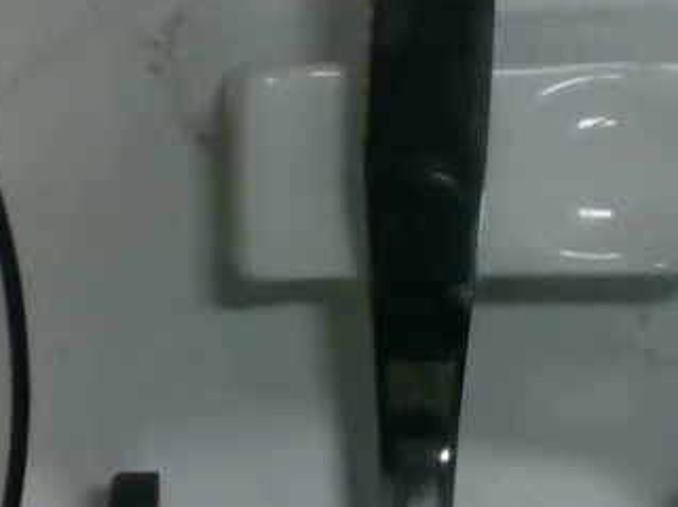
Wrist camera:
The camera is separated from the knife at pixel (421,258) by 179 millimetres.
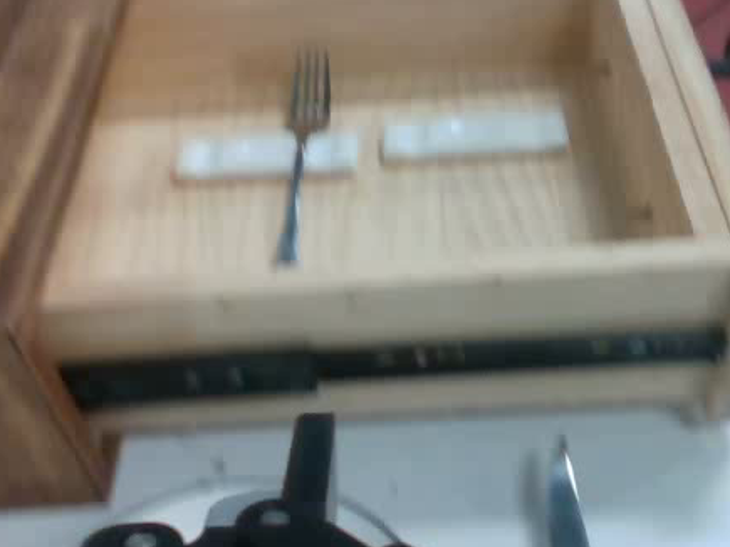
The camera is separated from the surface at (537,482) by 466 millimetres.
